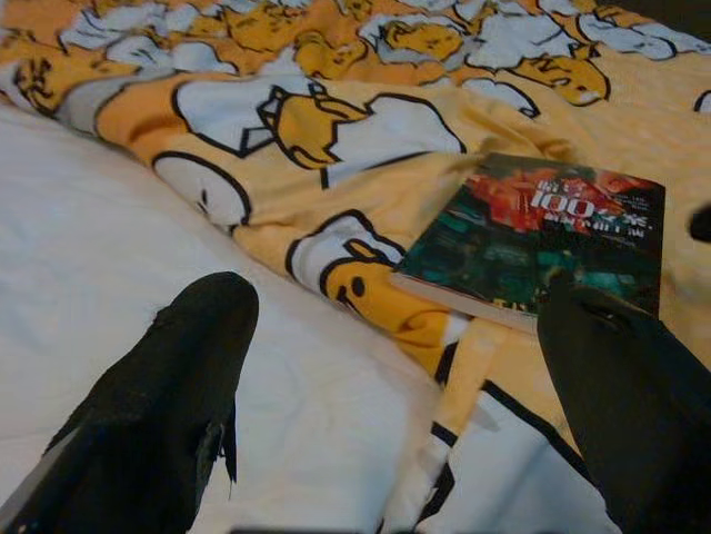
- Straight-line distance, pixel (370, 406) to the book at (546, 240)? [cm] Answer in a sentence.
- The direct distance between pixel (370, 406) and the book at (546, 240) works out to 15 cm.
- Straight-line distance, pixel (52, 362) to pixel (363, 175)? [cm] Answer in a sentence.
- The direct distance between pixel (52, 362) and pixel (363, 175) works out to 24 cm.
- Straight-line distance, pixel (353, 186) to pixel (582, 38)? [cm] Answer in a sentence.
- The direct distance between pixel (353, 186) and pixel (582, 38) works out to 44 cm.
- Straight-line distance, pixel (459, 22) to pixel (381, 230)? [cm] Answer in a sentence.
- The direct distance between pixel (459, 22) and pixel (381, 230) works out to 46 cm.
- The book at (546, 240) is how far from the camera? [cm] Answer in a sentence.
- The book at (546, 240) appears at a camera distance of 28 cm.
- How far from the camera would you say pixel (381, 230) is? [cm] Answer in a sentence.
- Relative to the camera, pixel (381, 230) sits at a depth of 30 cm.
